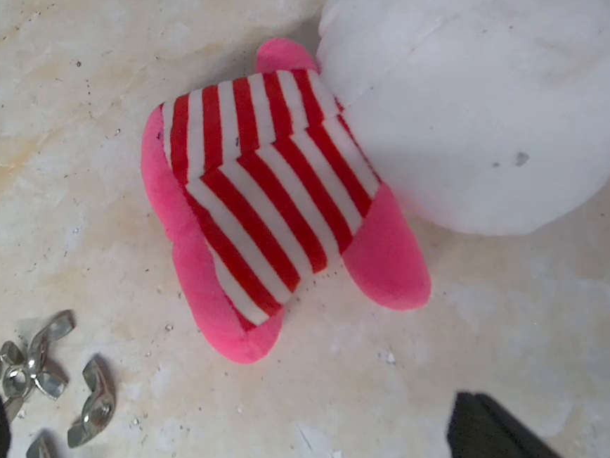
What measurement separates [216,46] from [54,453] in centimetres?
20.4

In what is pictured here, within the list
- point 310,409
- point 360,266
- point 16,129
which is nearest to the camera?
point 360,266

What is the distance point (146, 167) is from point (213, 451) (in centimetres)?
12.1

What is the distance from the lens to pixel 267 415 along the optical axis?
21.8cm

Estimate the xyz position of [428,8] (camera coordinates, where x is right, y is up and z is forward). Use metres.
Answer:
(0.041, 0.070, 0.164)

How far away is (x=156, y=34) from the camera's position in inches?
9.82

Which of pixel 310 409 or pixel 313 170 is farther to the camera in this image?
pixel 310 409

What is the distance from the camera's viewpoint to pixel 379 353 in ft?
0.73

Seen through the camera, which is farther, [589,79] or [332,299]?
[332,299]

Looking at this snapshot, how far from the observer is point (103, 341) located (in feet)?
0.73

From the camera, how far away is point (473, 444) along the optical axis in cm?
9.8

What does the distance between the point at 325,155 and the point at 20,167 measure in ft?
0.59

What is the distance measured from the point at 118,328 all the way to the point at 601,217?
21.9cm

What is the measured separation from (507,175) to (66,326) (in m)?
0.20

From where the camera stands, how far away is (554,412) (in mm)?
220

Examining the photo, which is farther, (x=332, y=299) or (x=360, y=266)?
(x=332, y=299)

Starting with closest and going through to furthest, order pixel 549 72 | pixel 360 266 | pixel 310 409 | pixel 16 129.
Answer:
pixel 549 72
pixel 360 266
pixel 310 409
pixel 16 129

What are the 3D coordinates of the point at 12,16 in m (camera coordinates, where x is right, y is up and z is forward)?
(-0.183, 0.124, 0.254)

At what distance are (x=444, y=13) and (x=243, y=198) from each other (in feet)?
0.29

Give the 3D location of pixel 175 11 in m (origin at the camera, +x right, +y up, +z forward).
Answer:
(-0.074, 0.117, 0.251)

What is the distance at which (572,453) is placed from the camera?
218 millimetres

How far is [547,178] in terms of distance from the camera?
0.557ft

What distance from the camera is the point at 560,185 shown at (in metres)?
0.17
